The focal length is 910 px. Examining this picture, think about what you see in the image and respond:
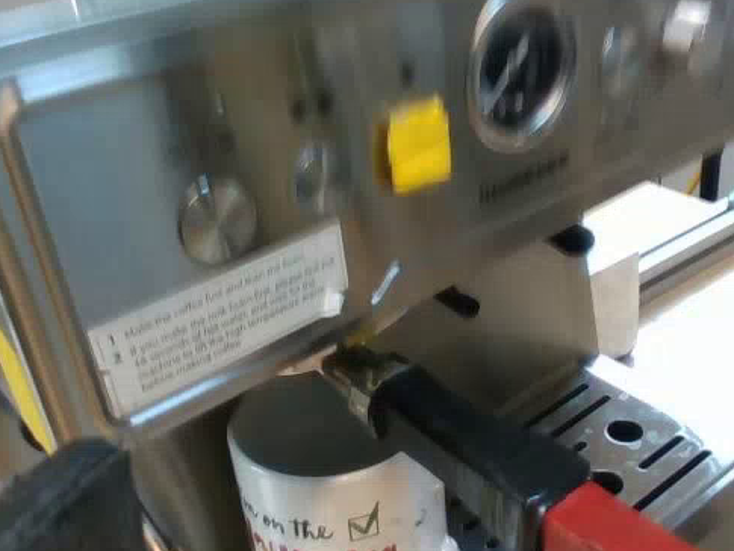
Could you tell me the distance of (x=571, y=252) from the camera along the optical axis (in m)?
0.405

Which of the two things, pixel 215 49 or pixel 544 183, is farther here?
pixel 544 183

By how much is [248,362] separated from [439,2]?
10.9 cm

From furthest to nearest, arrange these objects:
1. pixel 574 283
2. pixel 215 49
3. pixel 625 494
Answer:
1. pixel 574 283
2. pixel 625 494
3. pixel 215 49

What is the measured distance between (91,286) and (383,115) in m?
0.089

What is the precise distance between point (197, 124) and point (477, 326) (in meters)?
0.263

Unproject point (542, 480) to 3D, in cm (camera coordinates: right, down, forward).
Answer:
(4.6, 5.4, 24.0)

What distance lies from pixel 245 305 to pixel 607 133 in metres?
0.144

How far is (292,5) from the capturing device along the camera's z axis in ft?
0.720

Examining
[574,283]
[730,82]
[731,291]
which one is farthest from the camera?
[731,291]

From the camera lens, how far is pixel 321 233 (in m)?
0.249

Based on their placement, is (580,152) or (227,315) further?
(580,152)

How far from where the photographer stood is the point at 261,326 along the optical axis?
24.8 centimetres

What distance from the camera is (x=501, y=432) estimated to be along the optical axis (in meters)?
0.257

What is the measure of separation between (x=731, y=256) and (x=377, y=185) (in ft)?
1.754

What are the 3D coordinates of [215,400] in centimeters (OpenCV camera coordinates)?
(-4.0, 3.3, 24.4)

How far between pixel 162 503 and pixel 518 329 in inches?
7.80

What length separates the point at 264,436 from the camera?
347 mm

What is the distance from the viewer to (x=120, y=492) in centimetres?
11.6

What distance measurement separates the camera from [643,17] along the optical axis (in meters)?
0.299

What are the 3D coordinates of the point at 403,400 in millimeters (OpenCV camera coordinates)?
(11, 38, 278)

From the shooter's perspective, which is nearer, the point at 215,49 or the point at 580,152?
the point at 215,49

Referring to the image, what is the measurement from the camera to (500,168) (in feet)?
0.933
